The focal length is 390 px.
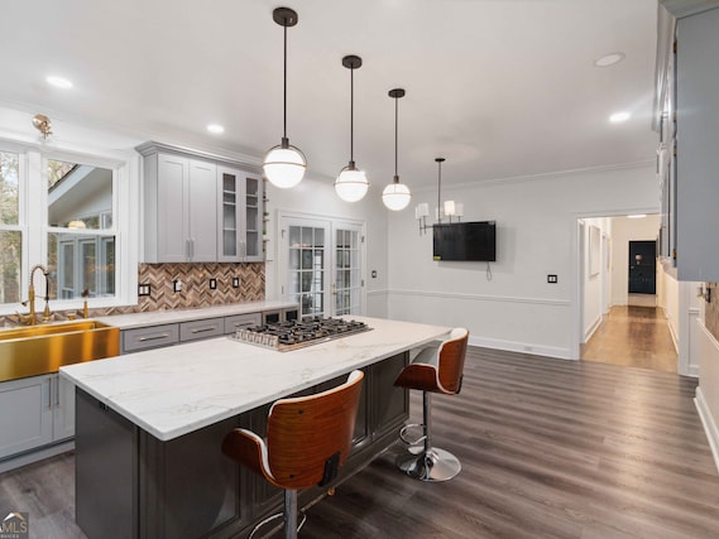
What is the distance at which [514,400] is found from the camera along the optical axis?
394cm

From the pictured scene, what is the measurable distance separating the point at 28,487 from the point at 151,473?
5.25ft

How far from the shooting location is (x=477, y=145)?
426 centimetres

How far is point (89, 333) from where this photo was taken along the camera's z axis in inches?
113

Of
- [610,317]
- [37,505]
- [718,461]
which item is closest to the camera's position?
[37,505]

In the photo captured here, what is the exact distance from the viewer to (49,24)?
205 centimetres

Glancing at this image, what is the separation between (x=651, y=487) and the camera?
2493 mm

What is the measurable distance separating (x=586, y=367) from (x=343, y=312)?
3426 millimetres

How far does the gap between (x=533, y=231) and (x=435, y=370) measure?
403 cm

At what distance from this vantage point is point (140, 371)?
185 centimetres

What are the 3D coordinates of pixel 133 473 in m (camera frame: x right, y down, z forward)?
(-0.91, 0.83, 1.56)

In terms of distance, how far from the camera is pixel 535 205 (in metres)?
5.72

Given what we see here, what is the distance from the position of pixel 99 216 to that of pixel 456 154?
3821 millimetres

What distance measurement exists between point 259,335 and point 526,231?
15.3ft

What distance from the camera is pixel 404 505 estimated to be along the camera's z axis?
230 centimetres

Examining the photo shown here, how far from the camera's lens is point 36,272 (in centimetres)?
324

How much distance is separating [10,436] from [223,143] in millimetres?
3056

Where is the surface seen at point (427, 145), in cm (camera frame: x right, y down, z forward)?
(74, -134, 427)

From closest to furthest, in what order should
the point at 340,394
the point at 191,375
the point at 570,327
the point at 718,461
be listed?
the point at 340,394, the point at 191,375, the point at 718,461, the point at 570,327

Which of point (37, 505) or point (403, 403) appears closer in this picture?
point (37, 505)

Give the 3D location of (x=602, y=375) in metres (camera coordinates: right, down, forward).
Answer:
(2.94, 1.29, 4.81)

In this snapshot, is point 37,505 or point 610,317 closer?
point 37,505

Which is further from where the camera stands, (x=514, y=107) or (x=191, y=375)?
(x=514, y=107)
